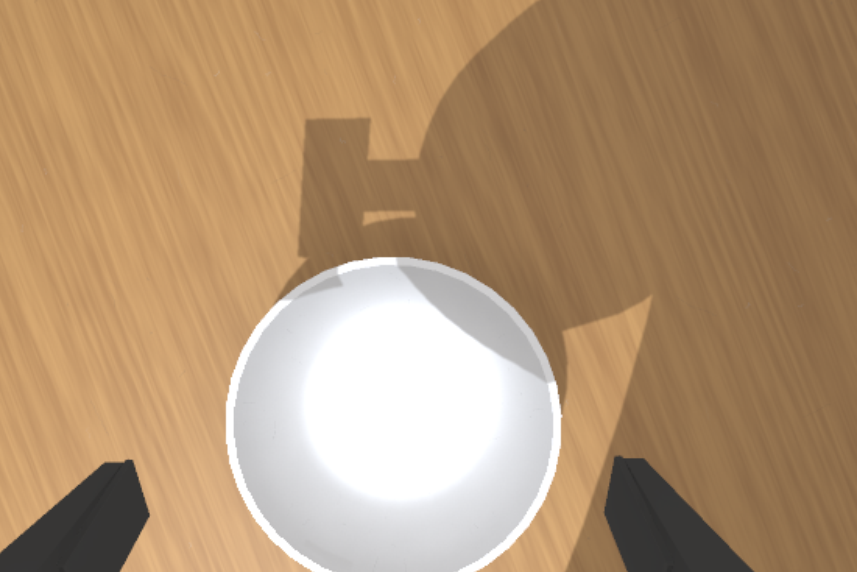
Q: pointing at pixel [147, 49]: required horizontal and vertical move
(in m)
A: 0.105 metres to the left / 0.085 metres up
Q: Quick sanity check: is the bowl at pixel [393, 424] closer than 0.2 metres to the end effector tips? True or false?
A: true
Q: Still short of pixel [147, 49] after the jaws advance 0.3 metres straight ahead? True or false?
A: false
